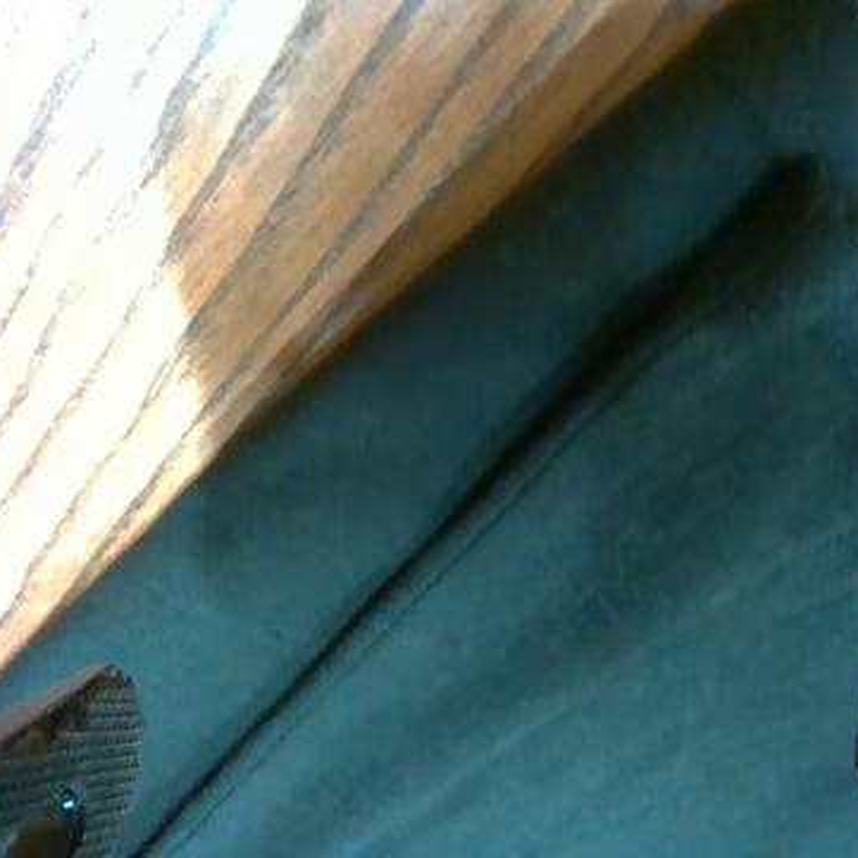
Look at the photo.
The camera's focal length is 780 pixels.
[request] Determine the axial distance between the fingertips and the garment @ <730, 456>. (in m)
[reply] 0.068 metres.
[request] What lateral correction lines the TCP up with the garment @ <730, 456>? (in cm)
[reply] Right: 4.6 centimetres.
